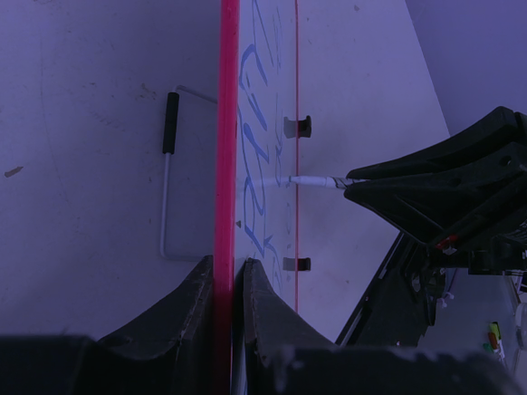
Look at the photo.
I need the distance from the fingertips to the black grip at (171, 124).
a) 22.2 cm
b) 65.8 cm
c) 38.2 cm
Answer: a
